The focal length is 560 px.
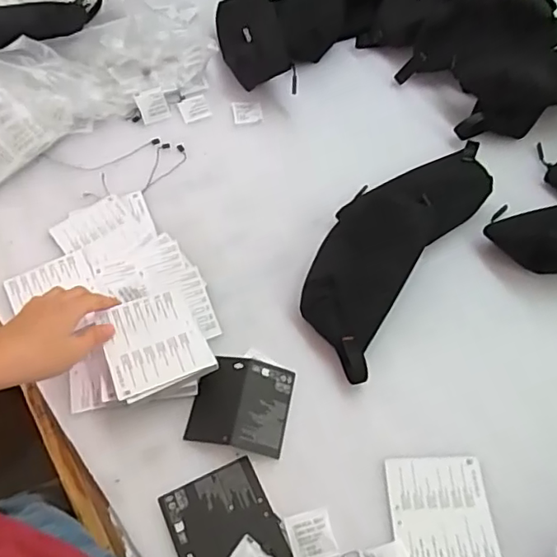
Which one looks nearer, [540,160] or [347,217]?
[347,217]

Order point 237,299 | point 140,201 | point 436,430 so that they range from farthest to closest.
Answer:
point 140,201, point 237,299, point 436,430

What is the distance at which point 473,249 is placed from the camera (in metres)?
0.659

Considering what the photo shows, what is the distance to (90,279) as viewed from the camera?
2.059 ft

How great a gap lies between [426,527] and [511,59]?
24.45 inches

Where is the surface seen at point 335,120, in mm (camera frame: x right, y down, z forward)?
(77, -211, 750)

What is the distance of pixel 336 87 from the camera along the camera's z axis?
2.615 ft

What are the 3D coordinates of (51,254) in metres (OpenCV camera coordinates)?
(-0.264, -0.028, 0.653)

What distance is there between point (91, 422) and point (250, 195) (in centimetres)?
32.8

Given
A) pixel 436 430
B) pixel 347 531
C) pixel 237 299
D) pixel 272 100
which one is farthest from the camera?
pixel 272 100

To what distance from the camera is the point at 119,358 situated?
54.0 centimetres

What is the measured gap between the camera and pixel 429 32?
79.2cm

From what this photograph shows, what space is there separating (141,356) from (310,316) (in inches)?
6.88

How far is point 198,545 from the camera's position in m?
0.484

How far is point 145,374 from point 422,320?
0.299 m

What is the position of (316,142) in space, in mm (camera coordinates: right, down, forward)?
(50, -176, 726)

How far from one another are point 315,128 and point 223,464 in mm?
442

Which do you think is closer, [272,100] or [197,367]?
[197,367]

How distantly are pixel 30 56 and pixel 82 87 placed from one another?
78 millimetres

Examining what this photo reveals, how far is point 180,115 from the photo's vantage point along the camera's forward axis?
0.762m

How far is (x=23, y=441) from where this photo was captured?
96.2cm

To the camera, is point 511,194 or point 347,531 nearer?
point 347,531

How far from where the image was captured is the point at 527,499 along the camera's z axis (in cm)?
51.9
